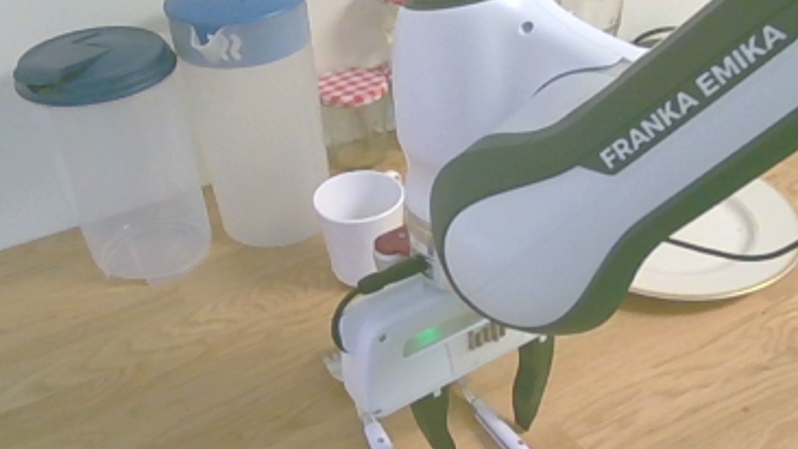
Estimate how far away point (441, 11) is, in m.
0.426
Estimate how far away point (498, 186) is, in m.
0.356
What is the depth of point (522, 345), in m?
0.627
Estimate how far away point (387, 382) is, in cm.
53.0
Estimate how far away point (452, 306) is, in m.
0.533
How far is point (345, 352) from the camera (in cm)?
52.8
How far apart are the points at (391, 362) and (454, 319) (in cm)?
4.9
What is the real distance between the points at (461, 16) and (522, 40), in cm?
3.3
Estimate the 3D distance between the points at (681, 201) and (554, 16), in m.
0.152
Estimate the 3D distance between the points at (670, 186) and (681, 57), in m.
0.049
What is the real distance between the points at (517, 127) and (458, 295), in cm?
17.2
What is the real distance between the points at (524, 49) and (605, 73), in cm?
4.3
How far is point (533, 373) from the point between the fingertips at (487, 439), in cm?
6.6
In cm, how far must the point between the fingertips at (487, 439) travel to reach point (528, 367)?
6.8
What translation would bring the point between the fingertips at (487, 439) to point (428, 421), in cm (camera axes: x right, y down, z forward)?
-3.9, -2.7, -6.8
